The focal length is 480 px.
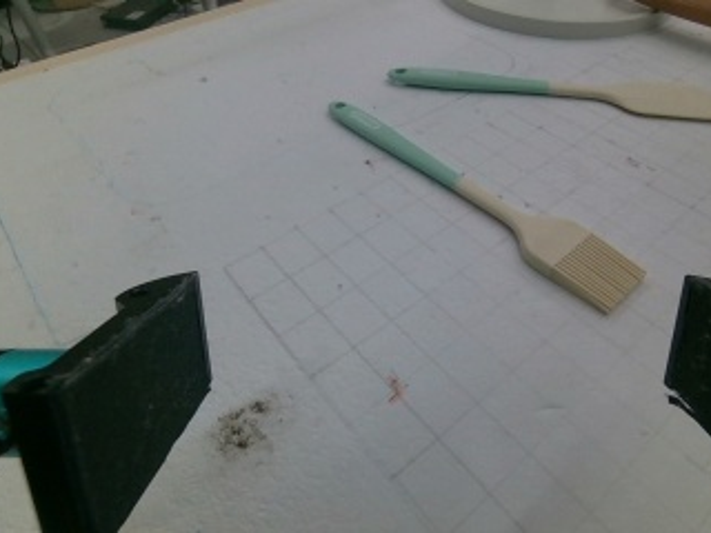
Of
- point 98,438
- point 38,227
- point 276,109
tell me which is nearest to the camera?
point 98,438

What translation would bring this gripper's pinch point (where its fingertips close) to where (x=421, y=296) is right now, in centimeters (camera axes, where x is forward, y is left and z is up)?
(9.1, -1.1, -0.5)

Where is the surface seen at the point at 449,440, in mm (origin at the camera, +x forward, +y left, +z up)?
(163, -32, -60)

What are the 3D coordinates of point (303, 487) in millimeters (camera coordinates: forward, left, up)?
(157, 17, -71)

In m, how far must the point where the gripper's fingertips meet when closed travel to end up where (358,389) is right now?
0.077

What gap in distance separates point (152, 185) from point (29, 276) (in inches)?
2.87

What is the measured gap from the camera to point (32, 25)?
1.543 meters

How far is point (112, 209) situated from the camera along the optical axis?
0.256 m

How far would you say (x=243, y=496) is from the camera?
15.6 centimetres

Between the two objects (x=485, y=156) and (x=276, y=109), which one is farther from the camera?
(x=276, y=109)

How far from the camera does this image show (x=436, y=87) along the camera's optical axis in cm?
31.7

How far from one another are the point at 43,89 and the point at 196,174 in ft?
0.544

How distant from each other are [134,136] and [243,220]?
4.39 inches

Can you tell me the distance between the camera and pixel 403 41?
0.368m

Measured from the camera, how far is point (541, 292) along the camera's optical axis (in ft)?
0.660

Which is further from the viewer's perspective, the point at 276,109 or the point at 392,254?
the point at 276,109

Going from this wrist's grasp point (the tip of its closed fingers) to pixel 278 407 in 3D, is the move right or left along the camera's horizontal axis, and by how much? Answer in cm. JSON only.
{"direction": "left", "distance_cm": 4.5}

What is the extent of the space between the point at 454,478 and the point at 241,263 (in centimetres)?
13.0

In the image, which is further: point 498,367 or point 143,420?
point 498,367

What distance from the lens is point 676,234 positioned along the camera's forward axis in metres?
0.217

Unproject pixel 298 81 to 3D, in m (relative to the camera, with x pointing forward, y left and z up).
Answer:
(0.335, 0.038, 0.128)

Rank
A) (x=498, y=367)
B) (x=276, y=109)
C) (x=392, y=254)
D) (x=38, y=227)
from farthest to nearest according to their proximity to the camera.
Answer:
(x=276, y=109), (x=38, y=227), (x=392, y=254), (x=498, y=367)

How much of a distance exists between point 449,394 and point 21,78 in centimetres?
37.7

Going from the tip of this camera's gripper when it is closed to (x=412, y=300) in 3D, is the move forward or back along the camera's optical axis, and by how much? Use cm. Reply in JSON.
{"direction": "forward", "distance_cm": 9.1}

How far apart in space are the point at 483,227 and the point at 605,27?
240 millimetres

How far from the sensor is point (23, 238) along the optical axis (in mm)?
246

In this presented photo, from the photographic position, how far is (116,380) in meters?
0.067
